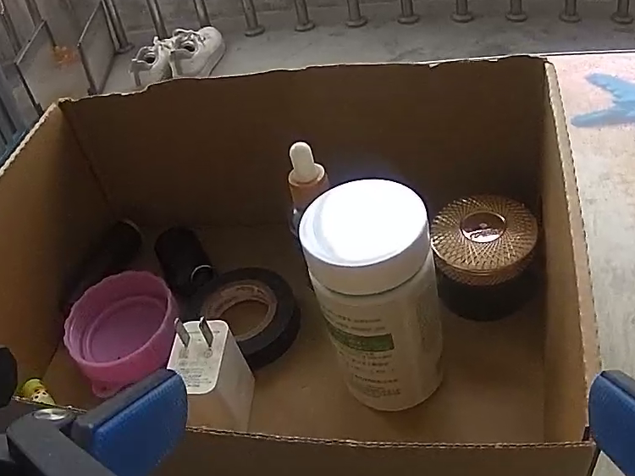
Q: Is the box at x=488, y=463 positioned on the right or on the left of the black tape roll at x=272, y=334, as seen in the image?
A: right
Q: Does the pink cap at x=121, y=325 need to move down or up in the image so that it reaches the jar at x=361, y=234?
A: up
Q: To land on the jar, should the black tape roll move up or down on screen?
A: up
Q: Seen from the camera, does the pink cap at x=121, y=325 appear closer or farther than the box at x=488, y=463?
A: farther
